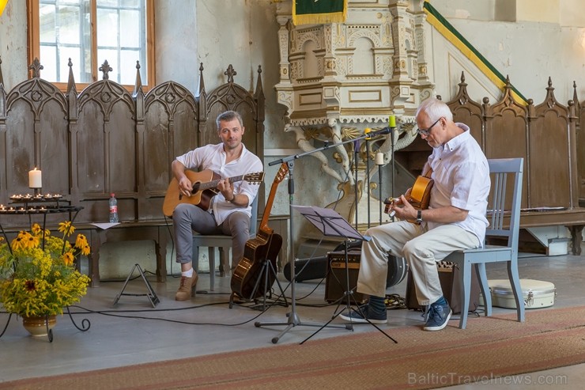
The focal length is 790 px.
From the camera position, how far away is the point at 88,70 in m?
8.00

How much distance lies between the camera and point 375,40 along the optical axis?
24.7 feet

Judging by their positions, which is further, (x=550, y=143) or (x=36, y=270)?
(x=550, y=143)

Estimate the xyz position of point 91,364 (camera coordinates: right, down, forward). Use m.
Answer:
(-1.00, 0.84, 3.95)

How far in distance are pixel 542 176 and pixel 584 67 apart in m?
1.90

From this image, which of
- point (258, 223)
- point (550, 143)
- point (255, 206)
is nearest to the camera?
point (255, 206)

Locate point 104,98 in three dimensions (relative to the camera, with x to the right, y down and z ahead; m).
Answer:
(-1.73, -0.89, 7.31)

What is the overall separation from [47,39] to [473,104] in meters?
4.49

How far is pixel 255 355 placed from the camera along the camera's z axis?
4.04 metres

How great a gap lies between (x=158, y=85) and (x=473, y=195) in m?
3.89

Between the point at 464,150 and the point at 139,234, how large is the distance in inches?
135

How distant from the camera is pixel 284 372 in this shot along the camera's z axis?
372 centimetres

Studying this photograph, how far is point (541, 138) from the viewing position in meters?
8.98

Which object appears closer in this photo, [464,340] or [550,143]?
[464,340]

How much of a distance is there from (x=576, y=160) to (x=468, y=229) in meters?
5.46

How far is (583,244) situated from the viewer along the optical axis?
972cm

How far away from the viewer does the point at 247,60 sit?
8117mm

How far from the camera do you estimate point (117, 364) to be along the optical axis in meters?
3.94

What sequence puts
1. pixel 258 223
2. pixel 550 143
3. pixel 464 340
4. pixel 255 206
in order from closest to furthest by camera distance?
pixel 464 340 < pixel 255 206 < pixel 258 223 < pixel 550 143

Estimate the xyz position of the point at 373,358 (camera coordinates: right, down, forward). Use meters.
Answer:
(0.40, 0.81, 3.95)

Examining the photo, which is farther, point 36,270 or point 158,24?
point 158,24

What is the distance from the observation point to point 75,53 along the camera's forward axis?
26.1 feet

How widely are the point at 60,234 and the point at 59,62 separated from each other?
2012 mm
